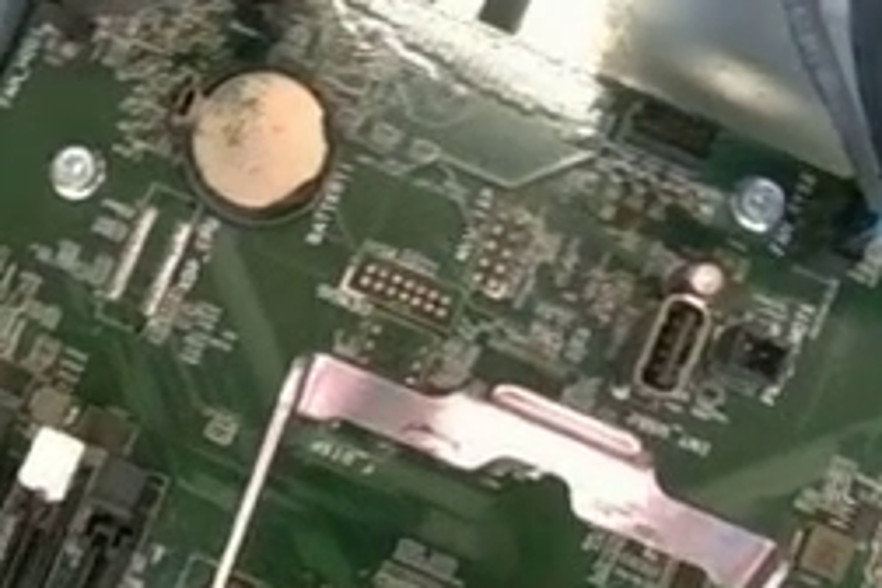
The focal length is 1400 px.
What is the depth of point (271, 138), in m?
0.201
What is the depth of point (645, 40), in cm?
22.0
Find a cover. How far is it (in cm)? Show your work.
Pixel: (505, 435)
Edges: (316, 365), (773, 551)
Size in pixels = √((773 − 316)² + (551 − 365)²) = 493 px
Real size ≈ 7.2 cm
Depth = focal length × real size / size in pixels = 1400 × 7.2 / 493 = 20.4 cm
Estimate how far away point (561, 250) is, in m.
0.206
